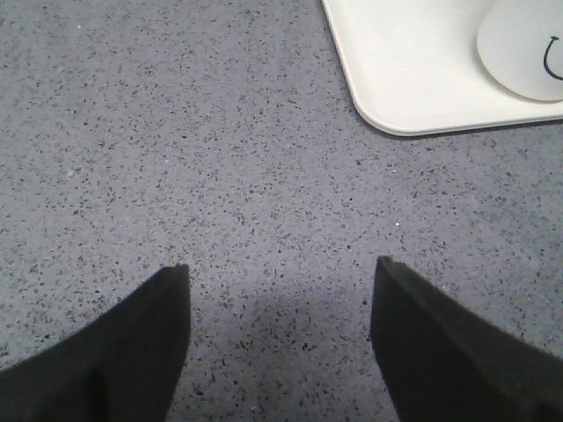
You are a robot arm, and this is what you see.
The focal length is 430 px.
> Depth estimate for the spot at pixel (357,120), please. In mm, please.
296 mm
> Which has more distance from the camera: the spot at pixel (86,273) or the spot at pixel (495,190)?
the spot at pixel (495,190)
> How far off is the spot at pixel (347,205) from whoever took this picture? In mm, please.
264 mm
> Where along the depth axis is the spot at pixel (257,331), counting from the camera? In mm, please.
225 mm
> 100 mm — is the spot at pixel (371,178) closer than that to the camera?
no
